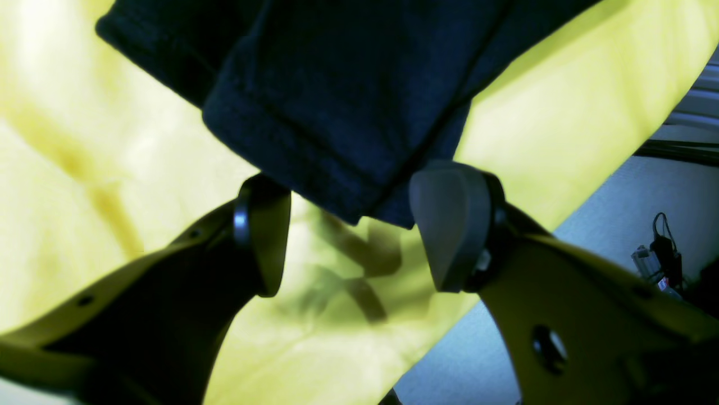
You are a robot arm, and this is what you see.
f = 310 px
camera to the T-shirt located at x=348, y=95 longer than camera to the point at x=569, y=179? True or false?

false

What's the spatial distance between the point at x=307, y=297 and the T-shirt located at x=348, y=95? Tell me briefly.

approx 10.3 centimeters

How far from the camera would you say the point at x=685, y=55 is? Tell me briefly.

Maybe 15.6 centimeters.

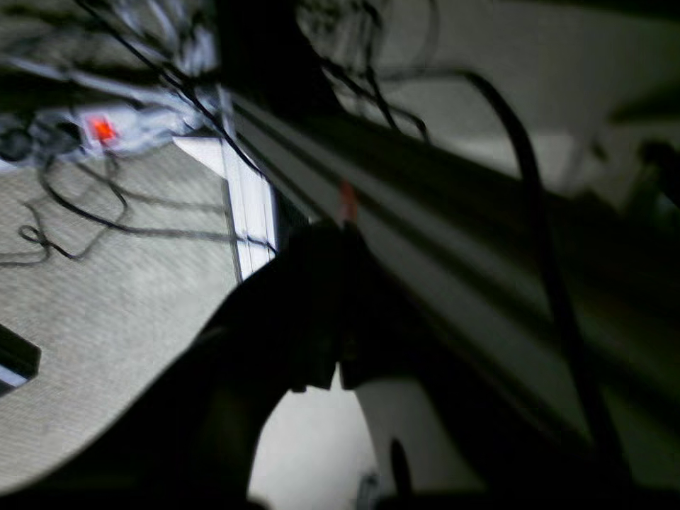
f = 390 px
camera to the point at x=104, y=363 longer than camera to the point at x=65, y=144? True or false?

true

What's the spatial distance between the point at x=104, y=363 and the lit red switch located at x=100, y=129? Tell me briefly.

approx 35.3 centimeters

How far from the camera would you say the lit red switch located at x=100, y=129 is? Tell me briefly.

Maybe 39.1 centimeters.

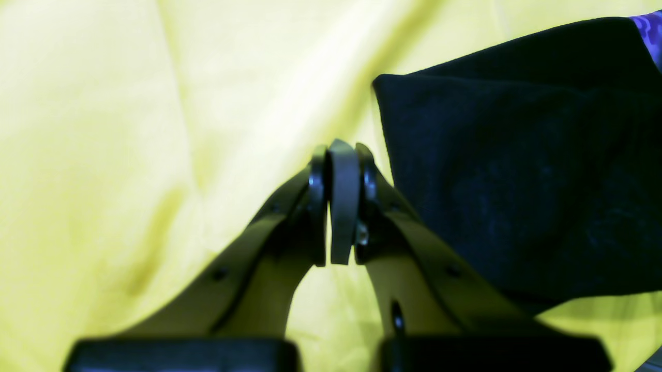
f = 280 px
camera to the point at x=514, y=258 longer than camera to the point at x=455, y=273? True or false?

true

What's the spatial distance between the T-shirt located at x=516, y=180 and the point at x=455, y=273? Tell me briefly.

approx 15.8 centimeters

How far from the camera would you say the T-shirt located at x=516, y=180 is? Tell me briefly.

Maybe 18.8 centimeters.

